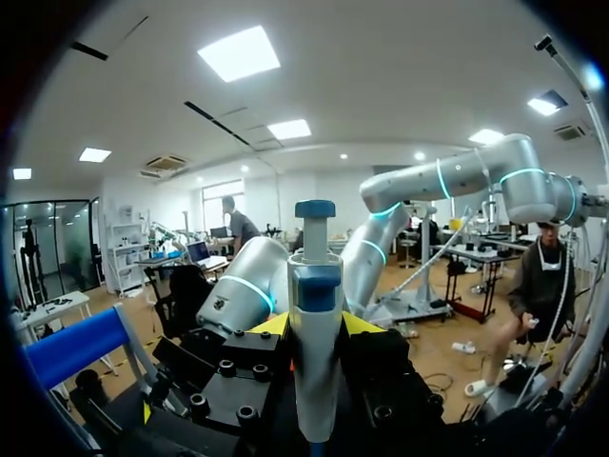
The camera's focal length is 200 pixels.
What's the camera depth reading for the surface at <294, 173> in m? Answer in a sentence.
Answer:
The surface at <294, 173> is at a depth of 5.27 m.
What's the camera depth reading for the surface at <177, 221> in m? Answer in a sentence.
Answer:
The surface at <177, 221> is at a depth of 4.92 m.
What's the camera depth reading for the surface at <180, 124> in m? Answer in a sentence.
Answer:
The surface at <180, 124> is at a depth of 1.97 m.
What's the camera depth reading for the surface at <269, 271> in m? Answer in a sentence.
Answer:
The surface at <269, 271> is at a depth of 0.30 m.
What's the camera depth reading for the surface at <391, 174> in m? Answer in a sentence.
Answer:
The surface at <391, 174> is at a depth of 0.47 m.
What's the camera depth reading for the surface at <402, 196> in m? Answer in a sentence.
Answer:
The surface at <402, 196> is at a depth of 0.46 m.
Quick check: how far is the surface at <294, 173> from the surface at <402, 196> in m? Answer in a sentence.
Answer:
The straight-line distance between the surface at <294, 173> and the surface at <402, 196> is 5.13 m.
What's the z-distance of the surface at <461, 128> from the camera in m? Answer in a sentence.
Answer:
The z-distance from the camera to the surface at <461, 128> is 2.39 m.
